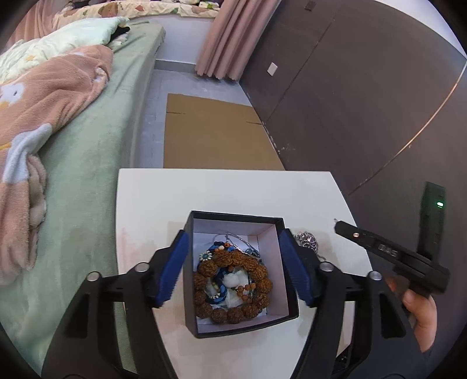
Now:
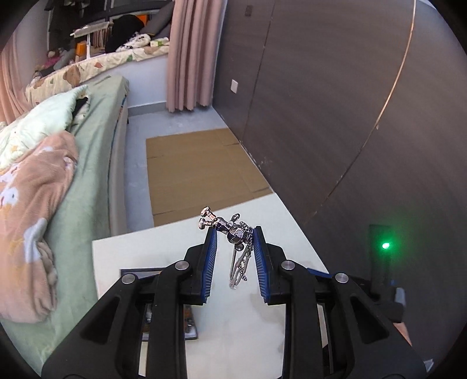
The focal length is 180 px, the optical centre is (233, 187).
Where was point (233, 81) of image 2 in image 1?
[273, 64]
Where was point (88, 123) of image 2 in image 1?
[125, 50]
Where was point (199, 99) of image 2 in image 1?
[229, 72]
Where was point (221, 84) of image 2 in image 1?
[257, 65]
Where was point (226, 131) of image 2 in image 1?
[249, 109]
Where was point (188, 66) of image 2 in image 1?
[231, 37]
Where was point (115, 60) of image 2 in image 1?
[158, 8]
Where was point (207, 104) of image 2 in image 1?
[236, 79]
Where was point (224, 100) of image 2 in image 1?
[255, 79]
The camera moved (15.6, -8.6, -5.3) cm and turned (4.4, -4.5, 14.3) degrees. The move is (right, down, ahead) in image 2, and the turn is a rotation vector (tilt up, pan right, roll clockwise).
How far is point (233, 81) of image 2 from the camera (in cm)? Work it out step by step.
Same point in image 1: (273, 64)
Lens distortion: too large to triangulate
Estimated depth ≈ 120.6 cm
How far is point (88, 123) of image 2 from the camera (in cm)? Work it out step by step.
Same point in image 1: (125, 50)
Lens distortion: too large to triangulate
Estimated depth ≈ 55.3 cm
